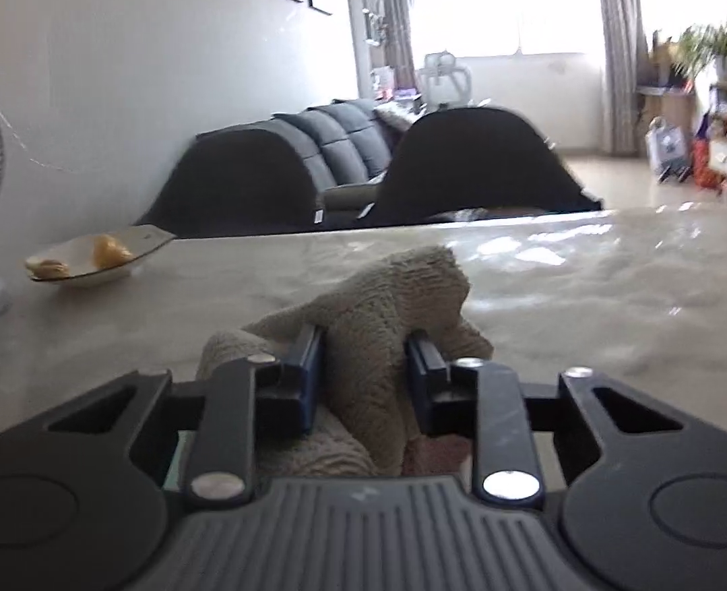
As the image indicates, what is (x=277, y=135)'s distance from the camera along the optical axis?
4.172 feet

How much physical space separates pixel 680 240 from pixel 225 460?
0.477m

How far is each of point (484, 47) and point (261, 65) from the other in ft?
9.583

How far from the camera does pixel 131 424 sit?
70 millimetres

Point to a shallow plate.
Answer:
(85, 264)

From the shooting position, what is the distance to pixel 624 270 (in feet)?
1.204

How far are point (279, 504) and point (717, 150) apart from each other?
3573mm

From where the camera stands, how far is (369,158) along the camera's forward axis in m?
2.760

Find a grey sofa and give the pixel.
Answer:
(321, 150)

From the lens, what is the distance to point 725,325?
10.44 inches

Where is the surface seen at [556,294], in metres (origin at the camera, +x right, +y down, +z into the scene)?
(0.140, 0.002, 0.347)

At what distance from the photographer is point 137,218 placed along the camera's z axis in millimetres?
1261

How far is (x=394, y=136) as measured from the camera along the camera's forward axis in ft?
10.945

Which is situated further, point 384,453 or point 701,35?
point 701,35

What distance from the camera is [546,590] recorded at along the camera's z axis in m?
0.046

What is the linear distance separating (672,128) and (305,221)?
137.49 inches

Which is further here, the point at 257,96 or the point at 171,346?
the point at 257,96

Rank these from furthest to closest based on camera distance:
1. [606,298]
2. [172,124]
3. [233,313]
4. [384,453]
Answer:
[172,124]
[233,313]
[606,298]
[384,453]

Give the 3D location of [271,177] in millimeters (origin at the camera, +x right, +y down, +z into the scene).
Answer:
(-230, -292, 1215)
